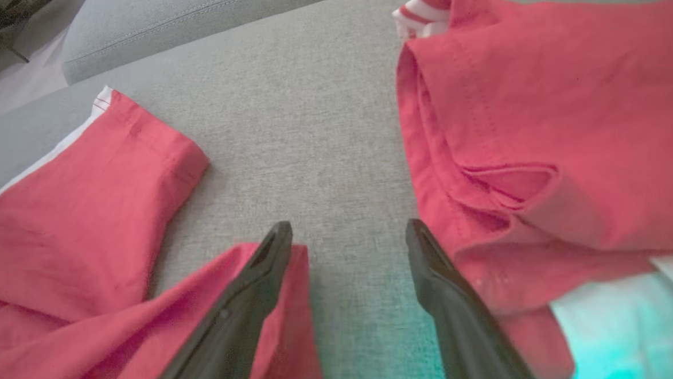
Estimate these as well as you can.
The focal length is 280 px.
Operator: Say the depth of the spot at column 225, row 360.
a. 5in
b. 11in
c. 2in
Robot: c. 2in
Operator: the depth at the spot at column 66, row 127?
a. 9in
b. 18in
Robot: a. 9in
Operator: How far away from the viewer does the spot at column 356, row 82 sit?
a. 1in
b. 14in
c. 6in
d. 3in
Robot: c. 6in
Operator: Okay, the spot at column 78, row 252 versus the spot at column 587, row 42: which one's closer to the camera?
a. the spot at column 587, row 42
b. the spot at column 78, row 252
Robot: a. the spot at column 587, row 42
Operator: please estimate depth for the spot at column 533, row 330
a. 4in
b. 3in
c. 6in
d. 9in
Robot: b. 3in
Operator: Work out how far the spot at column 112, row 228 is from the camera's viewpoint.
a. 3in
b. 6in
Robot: b. 6in
